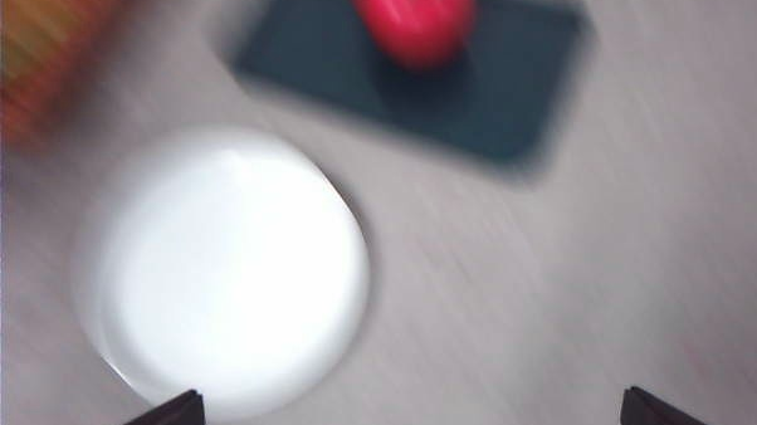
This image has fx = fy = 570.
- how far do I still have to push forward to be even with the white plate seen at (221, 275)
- 10.5 inches
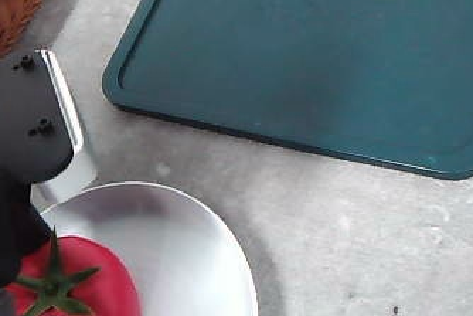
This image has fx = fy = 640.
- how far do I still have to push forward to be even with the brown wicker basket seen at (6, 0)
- 14.8 inches
